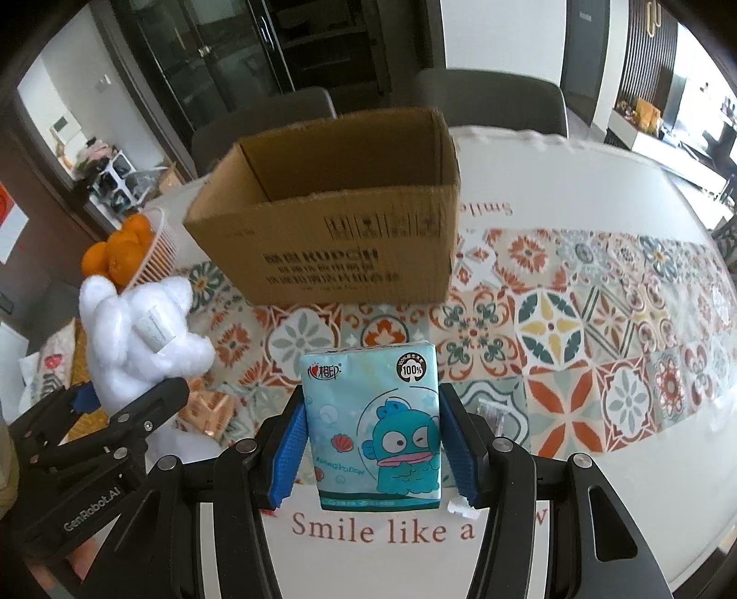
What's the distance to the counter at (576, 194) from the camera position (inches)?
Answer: 13.6 inches.
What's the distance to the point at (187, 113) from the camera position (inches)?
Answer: 41.0 inches.
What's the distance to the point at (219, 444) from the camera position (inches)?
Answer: 10.3 inches.
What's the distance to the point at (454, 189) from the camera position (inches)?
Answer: 6.4 inches.
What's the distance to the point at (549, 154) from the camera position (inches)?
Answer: 15.8 inches.
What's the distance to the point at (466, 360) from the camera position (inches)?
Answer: 10.5 inches.
